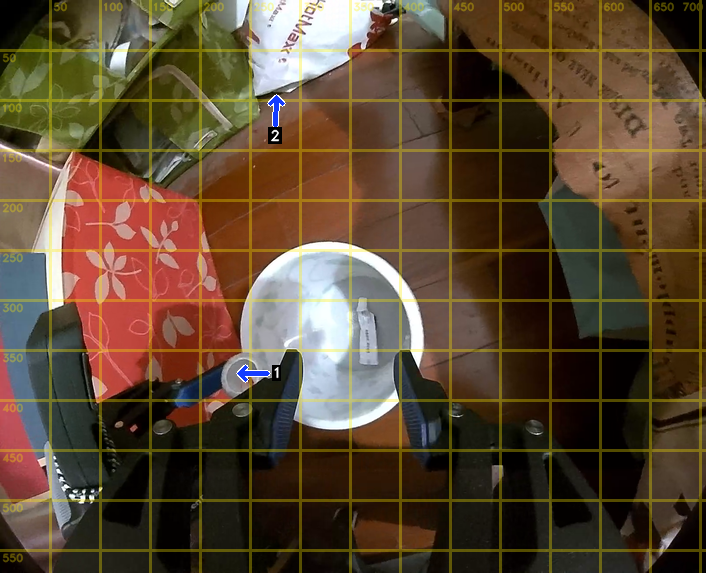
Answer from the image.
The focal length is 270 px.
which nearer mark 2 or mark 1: mark 1
